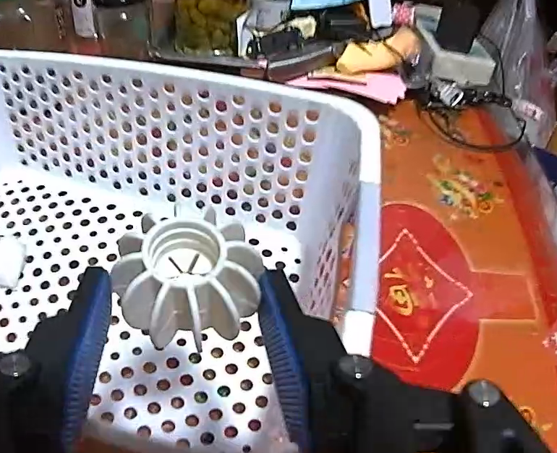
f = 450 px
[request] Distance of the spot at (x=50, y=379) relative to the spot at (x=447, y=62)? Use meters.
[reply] 0.568 m.
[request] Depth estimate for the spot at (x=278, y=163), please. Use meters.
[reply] 0.290 m.
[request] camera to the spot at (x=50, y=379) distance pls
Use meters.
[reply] 0.069 m.
